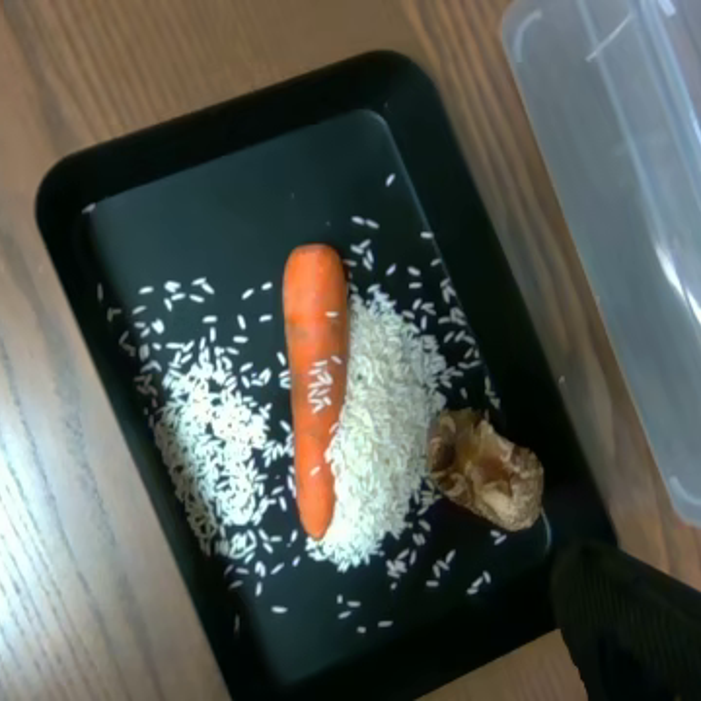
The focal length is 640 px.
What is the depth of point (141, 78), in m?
0.308
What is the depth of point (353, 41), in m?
0.323
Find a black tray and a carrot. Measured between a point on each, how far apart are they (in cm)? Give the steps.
Black tray: pixel (246, 182), depth ~ 30.9 cm
Carrot: pixel (316, 285), depth ~ 28.7 cm
Gap across the image ~ 6.2 cm
Depth gap = 30.9 - 28.7 = 2.2 cm
Straight-line distance = sqrt(gap across the image**2 + depth gap**2) = sqrt(6.2**2 + 2.2**2) = 6.6 cm
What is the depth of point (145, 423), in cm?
29.8
